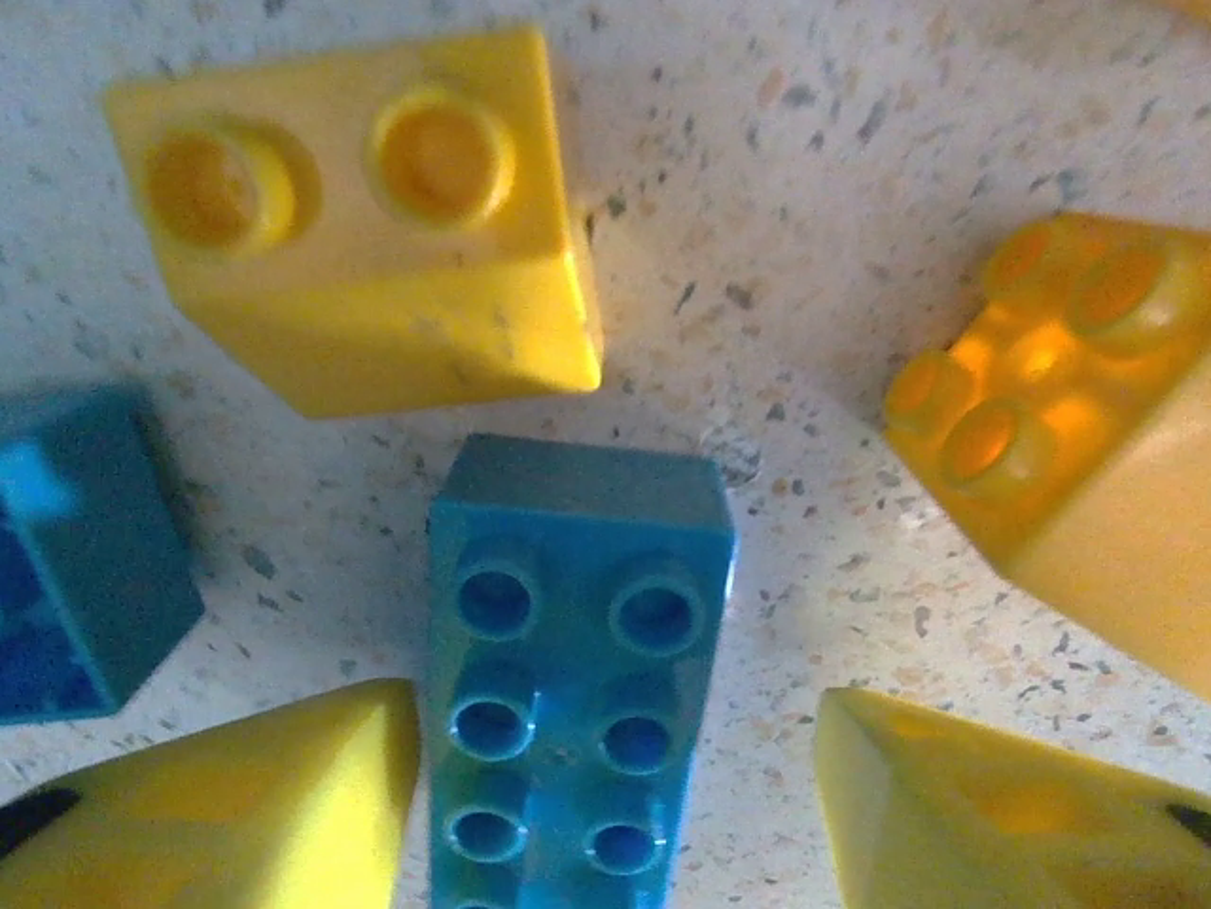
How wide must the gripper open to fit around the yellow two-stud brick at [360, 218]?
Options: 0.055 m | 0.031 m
0.031 m
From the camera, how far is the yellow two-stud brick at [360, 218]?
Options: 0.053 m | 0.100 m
0.053 m
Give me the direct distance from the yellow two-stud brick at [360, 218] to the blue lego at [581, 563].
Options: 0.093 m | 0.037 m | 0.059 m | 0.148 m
0.037 m
